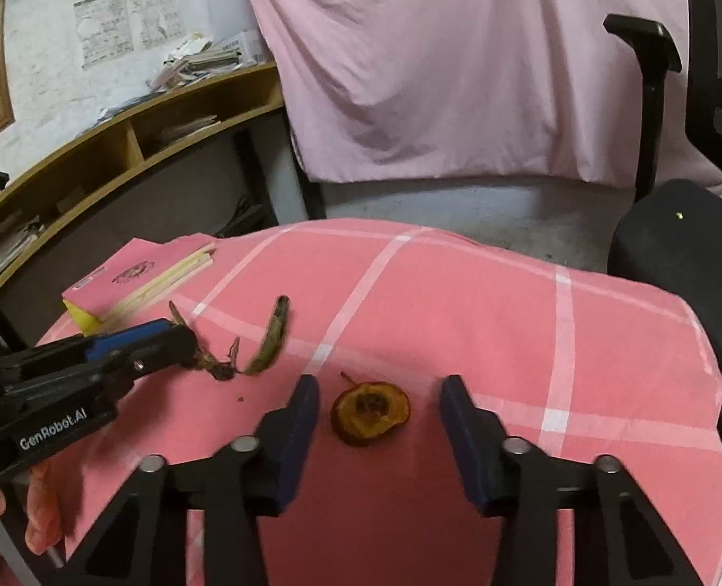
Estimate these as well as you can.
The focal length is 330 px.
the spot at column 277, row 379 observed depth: 15 cm
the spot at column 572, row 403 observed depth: 10 cm
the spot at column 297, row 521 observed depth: 9 cm
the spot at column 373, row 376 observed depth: 13 cm
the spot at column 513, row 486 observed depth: 6 cm
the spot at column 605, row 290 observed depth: 15 cm
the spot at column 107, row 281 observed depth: 28 cm
